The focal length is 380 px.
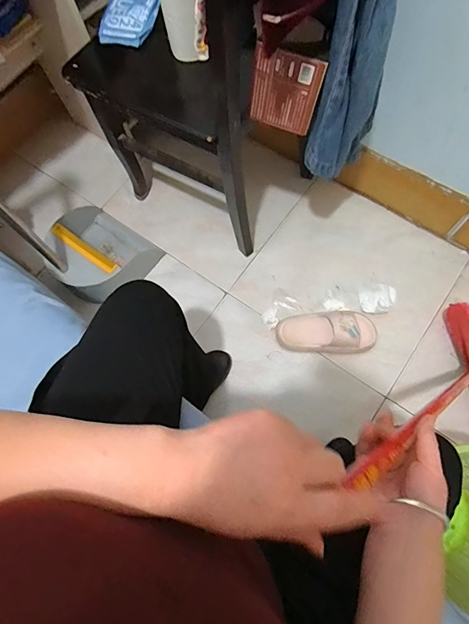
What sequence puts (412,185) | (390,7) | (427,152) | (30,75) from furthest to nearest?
(30,75), (412,185), (427,152), (390,7)

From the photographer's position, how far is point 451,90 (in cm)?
81.7

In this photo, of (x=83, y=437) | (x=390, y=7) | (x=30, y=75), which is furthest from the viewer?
(x=30, y=75)

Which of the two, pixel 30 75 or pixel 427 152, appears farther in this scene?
pixel 30 75

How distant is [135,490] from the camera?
0.797 ft

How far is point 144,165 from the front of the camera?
1.26m

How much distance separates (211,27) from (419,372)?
2.955ft

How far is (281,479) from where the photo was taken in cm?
23.7

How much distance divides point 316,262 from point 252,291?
0.22 metres

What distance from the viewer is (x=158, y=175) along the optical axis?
1282 mm

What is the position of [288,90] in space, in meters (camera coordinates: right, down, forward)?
(0.094, -0.383, 0.658)

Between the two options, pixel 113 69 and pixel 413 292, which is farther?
pixel 413 292

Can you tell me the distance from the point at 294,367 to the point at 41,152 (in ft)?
4.02

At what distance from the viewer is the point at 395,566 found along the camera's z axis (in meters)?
0.32

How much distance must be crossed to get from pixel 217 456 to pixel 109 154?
1219 mm

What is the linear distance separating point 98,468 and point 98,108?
39.31 inches

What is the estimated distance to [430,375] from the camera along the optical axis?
1008 mm

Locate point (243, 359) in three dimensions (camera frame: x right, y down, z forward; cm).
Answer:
(2.4, 12.8, 103.1)

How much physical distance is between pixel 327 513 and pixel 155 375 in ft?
1.17

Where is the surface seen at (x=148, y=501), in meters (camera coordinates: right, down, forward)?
(-0.054, 0.120, 0.241)

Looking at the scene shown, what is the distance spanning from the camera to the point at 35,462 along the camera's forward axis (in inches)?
9.67

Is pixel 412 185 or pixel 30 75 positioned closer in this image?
pixel 412 185

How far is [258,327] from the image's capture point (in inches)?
41.69
